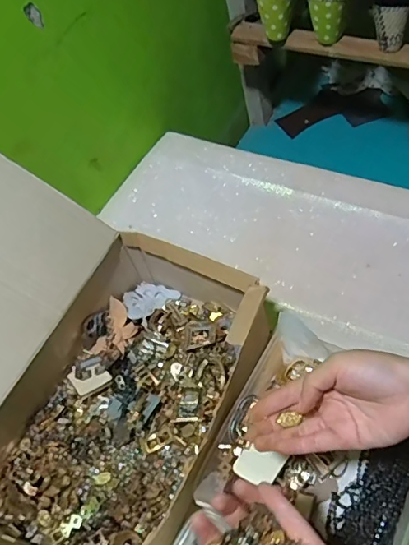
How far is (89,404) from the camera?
1.871 ft

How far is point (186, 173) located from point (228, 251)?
0.16m

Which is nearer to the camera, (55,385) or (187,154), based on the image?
(55,385)

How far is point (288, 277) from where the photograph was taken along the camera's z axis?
0.64m

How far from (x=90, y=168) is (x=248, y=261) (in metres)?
0.27

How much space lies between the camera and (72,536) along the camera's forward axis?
19.58 inches

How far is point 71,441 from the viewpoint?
1.806 feet

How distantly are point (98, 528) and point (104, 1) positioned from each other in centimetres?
63.7

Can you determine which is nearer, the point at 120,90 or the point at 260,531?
the point at 260,531

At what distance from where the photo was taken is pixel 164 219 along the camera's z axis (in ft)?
2.39

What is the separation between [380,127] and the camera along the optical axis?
0.90 metres

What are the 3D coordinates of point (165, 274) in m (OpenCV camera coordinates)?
(-0.044, 0.002, 0.625)

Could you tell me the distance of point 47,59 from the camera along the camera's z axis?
0.62 m

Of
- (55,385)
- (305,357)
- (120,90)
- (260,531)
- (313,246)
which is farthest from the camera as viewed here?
(120,90)

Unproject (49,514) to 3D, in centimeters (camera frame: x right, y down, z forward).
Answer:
(-15.0, 24.5, 51.3)

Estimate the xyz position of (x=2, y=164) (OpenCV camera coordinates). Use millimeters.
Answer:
(-205, -113, 547)

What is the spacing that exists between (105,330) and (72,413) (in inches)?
4.14

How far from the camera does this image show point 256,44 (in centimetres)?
77.8

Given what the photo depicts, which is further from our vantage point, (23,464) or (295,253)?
(295,253)

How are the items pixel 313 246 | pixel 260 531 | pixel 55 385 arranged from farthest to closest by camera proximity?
pixel 313 246 → pixel 55 385 → pixel 260 531

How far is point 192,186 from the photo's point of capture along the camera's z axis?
0.75 metres

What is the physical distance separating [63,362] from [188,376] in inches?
5.67

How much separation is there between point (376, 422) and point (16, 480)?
38.9 cm
